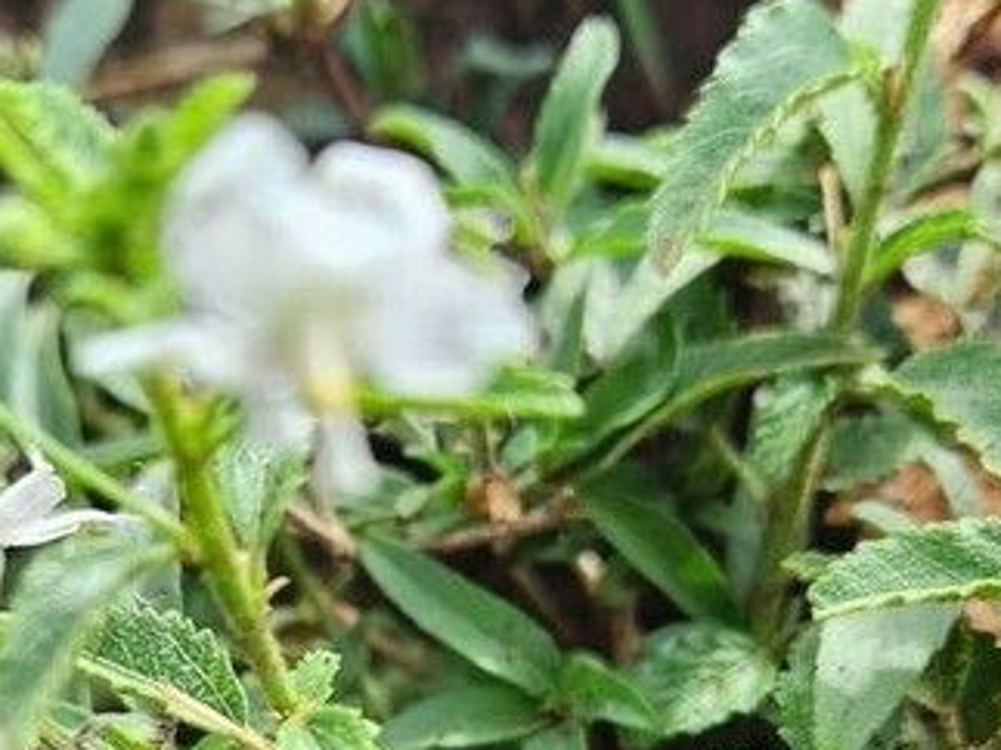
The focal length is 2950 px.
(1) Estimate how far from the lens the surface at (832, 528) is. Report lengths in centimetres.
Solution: 29.5 cm.
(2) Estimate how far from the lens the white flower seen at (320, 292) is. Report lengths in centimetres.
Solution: 17.7 cm.
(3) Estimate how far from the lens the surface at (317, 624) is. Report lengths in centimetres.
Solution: 29.8 cm.
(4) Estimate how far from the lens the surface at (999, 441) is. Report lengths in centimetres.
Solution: 26.3 cm.
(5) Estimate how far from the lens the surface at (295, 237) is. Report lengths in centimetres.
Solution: 17.4 cm.
